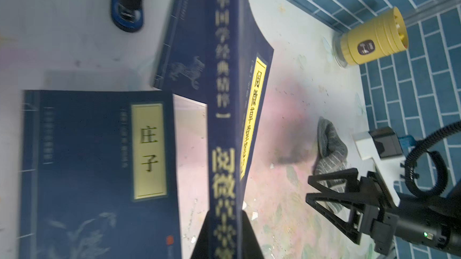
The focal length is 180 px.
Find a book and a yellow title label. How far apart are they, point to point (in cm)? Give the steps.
Book: pixel (98, 204), depth: about 16.4 cm
Yellow title label: pixel (149, 172), depth: about 18.2 cm
Offset across the image: about 4.6 cm
Depth offset = 18.2 - 16.4 = 1.8 cm
Distance = sqrt(offset across the image^2 + depth offset^2) = sqrt(4.6^2 + 1.8^2) = 4.9 cm
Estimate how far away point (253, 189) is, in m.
0.326
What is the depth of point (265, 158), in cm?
35.3
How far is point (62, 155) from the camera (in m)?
0.158
